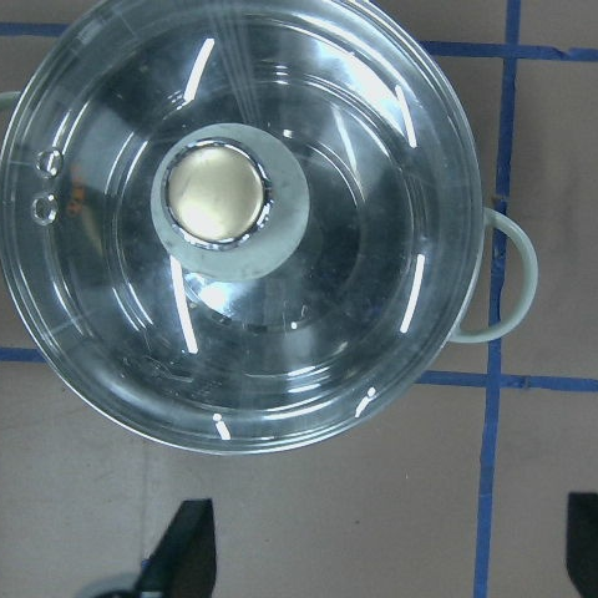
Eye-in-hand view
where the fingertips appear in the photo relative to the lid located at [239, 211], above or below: below
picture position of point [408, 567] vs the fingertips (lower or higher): lower
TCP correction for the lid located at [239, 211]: 5.3 centimetres left, then 8.4 centimetres up
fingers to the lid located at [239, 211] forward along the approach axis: 7.5 centimetres
